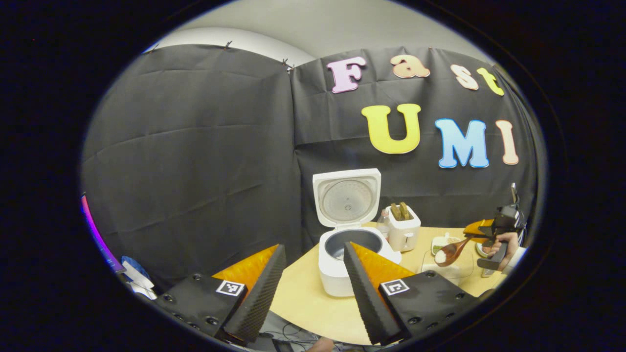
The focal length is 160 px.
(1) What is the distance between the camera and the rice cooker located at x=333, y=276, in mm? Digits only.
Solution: 349
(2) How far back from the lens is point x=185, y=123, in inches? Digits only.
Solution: 20.3
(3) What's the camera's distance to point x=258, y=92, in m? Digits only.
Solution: 0.887
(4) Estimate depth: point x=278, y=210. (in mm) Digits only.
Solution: 1028
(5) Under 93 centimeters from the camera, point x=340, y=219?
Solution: yep
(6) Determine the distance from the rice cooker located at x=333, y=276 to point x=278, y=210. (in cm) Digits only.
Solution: 74.2
